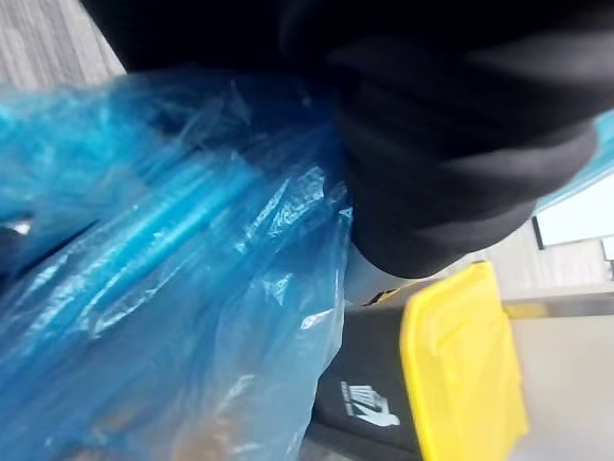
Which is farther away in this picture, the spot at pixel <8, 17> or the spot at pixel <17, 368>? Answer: the spot at pixel <8, 17>
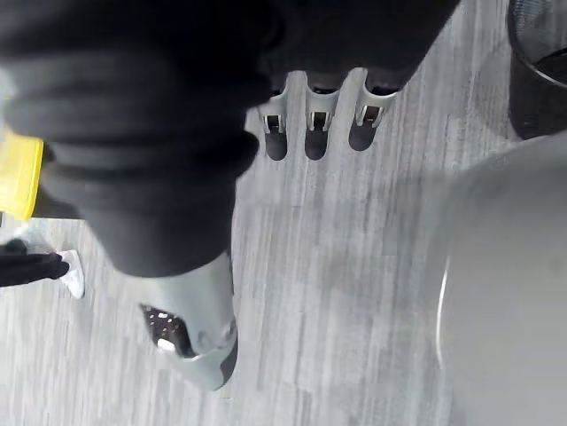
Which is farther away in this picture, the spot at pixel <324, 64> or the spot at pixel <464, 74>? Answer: the spot at pixel <464, 74>
